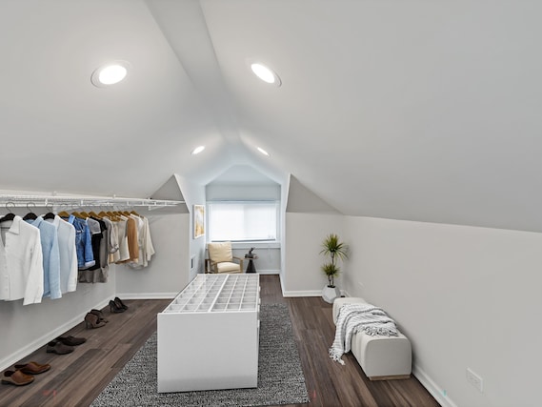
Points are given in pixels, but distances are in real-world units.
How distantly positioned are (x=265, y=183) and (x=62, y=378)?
18.2 ft

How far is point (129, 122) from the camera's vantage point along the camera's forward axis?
8.78ft

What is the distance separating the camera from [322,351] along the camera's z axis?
11.2 ft

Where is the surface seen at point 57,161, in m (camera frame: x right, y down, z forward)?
(-1.81, -0.36, 2.60)

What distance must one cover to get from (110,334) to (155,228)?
197 cm

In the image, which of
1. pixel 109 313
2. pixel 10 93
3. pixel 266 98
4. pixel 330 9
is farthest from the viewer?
pixel 109 313

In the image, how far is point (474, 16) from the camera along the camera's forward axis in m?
0.81

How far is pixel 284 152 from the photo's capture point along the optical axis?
3696 millimetres

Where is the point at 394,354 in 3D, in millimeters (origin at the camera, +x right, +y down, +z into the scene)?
(1137, 1383, 2852)

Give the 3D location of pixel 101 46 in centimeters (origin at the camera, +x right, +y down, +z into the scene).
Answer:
(-96, -89, 173)

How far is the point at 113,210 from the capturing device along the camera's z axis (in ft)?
16.0

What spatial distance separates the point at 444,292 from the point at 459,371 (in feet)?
1.85

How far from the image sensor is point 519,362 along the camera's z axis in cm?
180

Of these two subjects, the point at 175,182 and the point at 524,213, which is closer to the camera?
the point at 524,213

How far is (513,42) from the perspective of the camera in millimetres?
810

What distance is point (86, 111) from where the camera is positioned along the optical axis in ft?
7.13

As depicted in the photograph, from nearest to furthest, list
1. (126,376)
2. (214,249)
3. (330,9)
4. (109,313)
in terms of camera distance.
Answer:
(330,9), (126,376), (109,313), (214,249)

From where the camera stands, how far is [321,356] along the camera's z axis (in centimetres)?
328

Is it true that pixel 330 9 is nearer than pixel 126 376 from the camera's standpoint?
Yes

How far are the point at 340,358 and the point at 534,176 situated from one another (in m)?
2.66

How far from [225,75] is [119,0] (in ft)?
3.55

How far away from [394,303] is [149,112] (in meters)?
3.15

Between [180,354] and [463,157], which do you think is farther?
[180,354]
